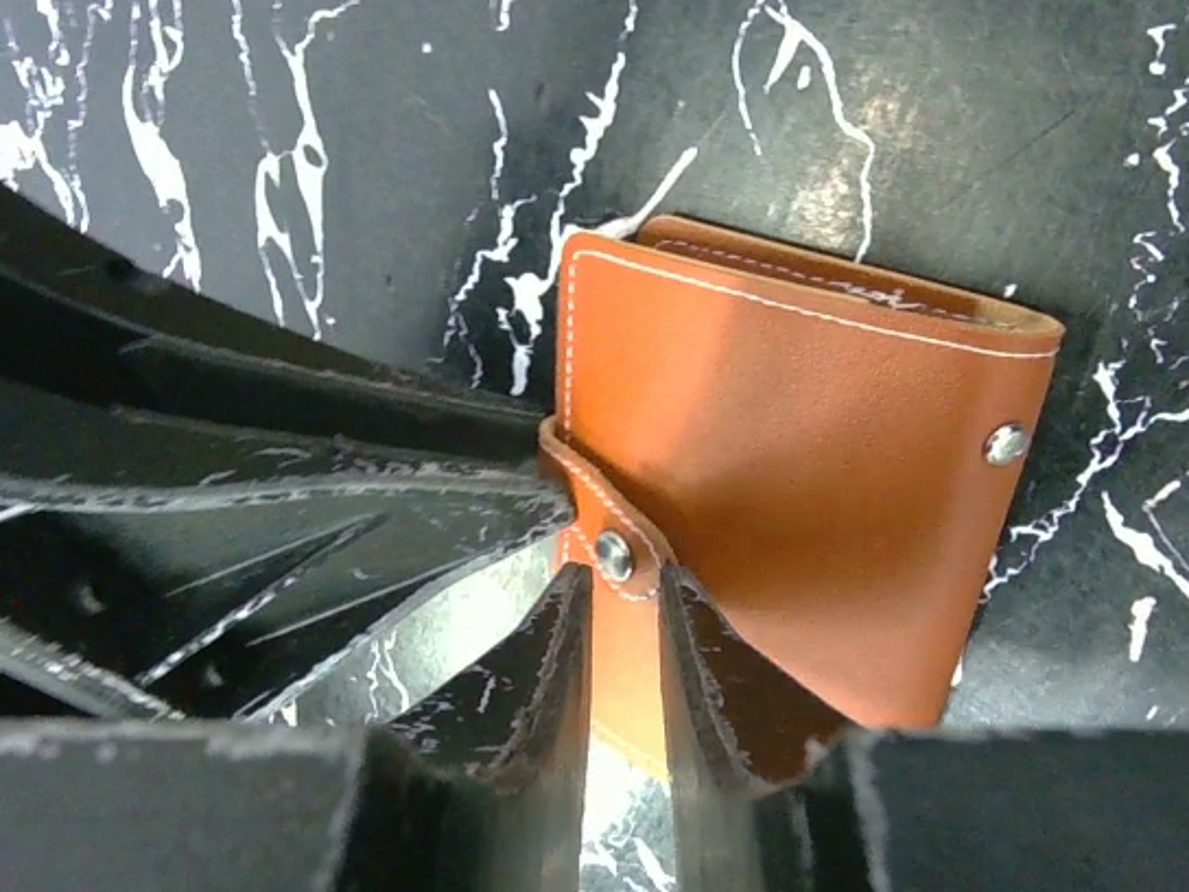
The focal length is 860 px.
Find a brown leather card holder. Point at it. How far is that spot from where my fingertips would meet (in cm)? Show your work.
Where the fingertips would meet: at (627, 591), depth ≈ 14.9 cm
Brown leather card holder: at (796, 425), depth ≈ 13.0 cm
Ahead = object depth − fingertip depth = 13.0 − 14.9 = -1.9 cm
Right of the fingertips ≈ 2.6 cm
Down from the fingertips ≈ -2.8 cm
Total distance = √(ahead² + right² + down²) = √((-1.9)² + 2.6² + (-2.8)²) = 4.3 cm
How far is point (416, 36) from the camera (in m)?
0.165
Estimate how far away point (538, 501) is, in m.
0.158
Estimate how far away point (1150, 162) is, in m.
0.108
